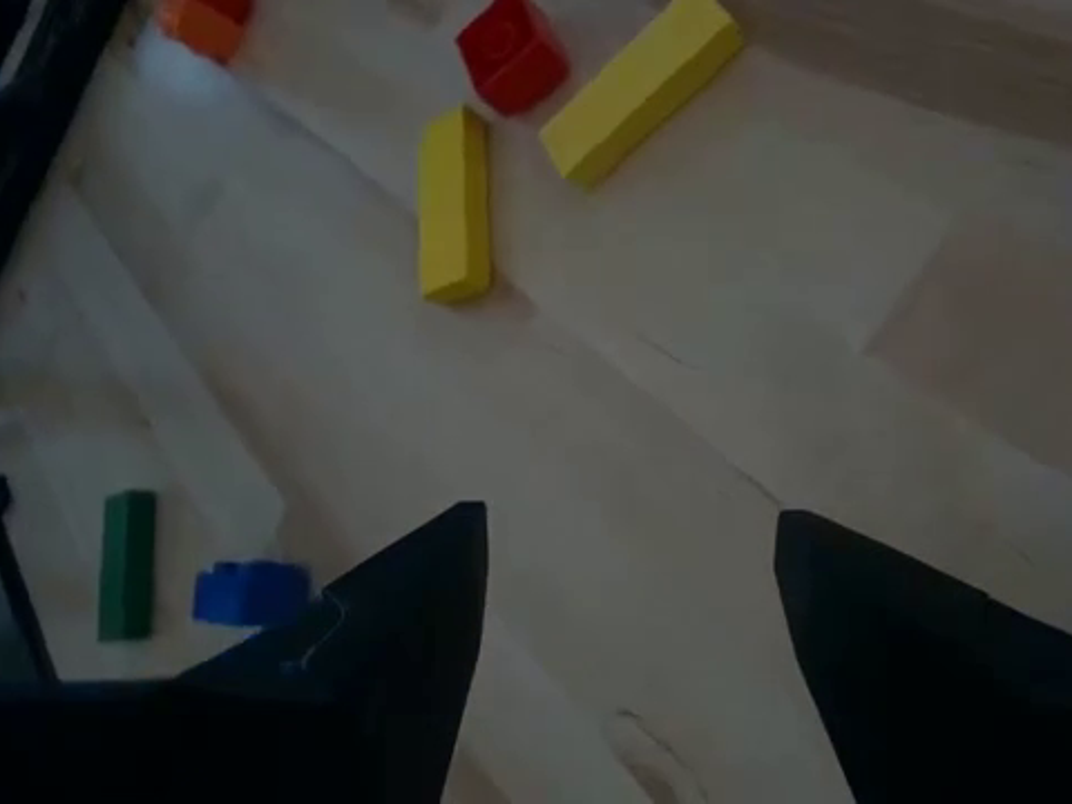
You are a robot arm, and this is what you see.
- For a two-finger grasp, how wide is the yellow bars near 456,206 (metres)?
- 0.029 m
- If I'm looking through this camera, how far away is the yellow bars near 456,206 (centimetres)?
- 27.2 cm
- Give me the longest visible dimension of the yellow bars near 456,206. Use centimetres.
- 7.8 cm
